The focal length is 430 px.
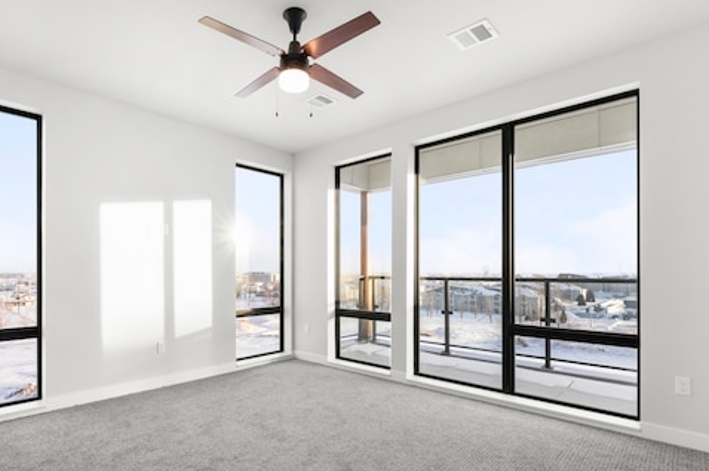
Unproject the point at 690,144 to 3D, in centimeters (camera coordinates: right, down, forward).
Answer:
(218, -58, 318)

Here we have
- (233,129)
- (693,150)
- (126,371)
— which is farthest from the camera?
(233,129)

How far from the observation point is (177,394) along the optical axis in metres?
3.79

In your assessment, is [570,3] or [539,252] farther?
[539,252]

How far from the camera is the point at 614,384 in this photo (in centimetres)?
425

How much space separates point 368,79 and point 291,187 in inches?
92.0

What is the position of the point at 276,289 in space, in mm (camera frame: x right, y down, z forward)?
(-1038, 713, 5525)

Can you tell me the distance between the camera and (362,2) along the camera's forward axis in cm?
270

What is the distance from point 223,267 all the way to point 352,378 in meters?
1.89

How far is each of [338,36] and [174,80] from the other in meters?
1.84

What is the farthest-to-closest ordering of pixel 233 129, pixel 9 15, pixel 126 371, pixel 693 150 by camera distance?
pixel 233 129, pixel 126 371, pixel 693 150, pixel 9 15

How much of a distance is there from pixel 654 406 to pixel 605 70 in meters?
2.43

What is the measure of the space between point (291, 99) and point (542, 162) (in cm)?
238

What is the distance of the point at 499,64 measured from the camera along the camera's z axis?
3570mm

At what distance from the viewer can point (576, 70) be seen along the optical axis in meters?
3.65

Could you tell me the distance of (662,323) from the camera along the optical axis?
317 centimetres

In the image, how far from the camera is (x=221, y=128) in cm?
475

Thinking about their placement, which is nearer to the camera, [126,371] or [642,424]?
[642,424]

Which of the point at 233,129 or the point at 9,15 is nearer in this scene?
the point at 9,15

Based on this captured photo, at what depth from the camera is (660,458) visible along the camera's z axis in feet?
9.26

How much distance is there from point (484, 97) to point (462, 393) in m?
2.71

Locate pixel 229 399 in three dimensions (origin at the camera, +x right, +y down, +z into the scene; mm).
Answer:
(-1142, 1483, 3709)

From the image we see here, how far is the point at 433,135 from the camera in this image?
449cm
